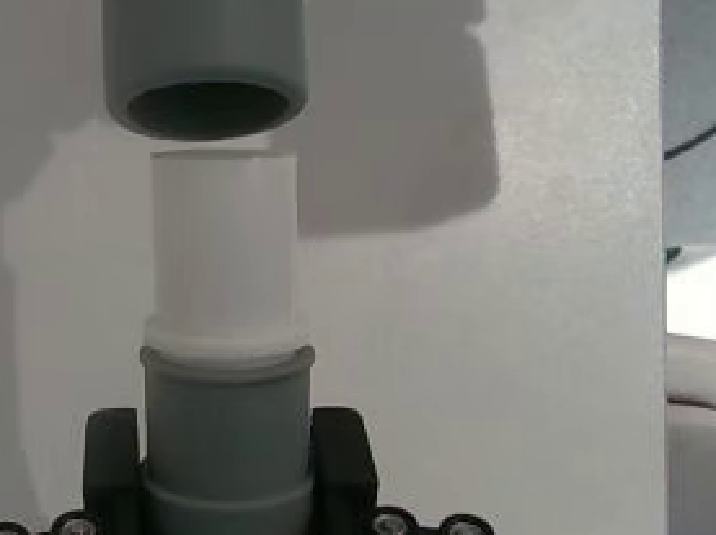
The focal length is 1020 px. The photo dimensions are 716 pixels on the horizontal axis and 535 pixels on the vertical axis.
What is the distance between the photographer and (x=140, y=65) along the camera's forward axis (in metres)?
0.153

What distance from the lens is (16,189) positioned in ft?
0.785

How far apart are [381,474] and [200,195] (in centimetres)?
11.8

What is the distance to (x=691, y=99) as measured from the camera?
1.169 metres

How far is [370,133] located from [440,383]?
0.224 ft

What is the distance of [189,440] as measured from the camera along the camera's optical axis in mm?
154

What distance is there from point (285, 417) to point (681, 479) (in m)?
0.586

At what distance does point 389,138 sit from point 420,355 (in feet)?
0.192

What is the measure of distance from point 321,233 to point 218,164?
11.0 cm

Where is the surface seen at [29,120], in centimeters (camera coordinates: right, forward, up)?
(-8.1, 24.6, 3.7)

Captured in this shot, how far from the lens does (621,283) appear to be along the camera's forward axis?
0.285m

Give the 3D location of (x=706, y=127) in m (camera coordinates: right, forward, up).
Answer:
(0.364, 1.164, 0.146)

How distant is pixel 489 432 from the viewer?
262mm

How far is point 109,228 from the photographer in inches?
9.65

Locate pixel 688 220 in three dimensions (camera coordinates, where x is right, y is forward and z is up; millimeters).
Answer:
(337, 1127, 46)

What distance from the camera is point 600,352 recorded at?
10.95 inches

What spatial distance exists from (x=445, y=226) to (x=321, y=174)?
0.035 metres

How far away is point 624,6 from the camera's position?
30.5 centimetres
